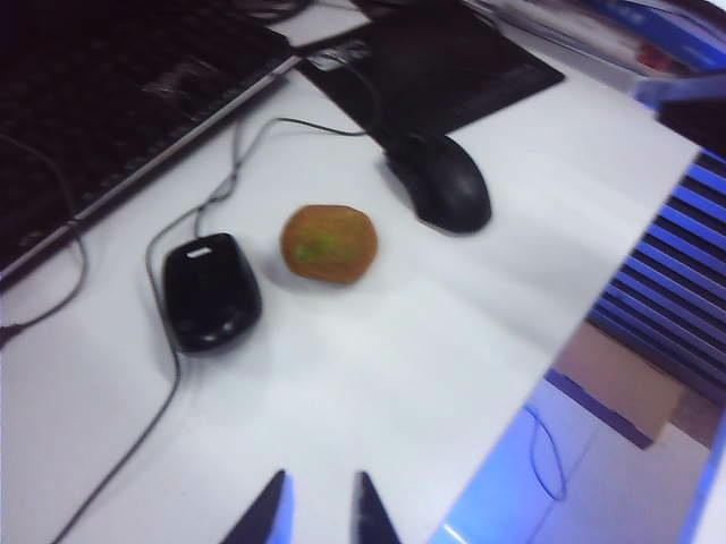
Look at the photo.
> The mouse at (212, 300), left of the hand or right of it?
left
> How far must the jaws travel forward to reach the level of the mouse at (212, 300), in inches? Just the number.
8.0
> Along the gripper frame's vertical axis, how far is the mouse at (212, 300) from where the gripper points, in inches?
down by 3.5
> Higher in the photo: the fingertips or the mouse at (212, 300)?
the mouse at (212, 300)
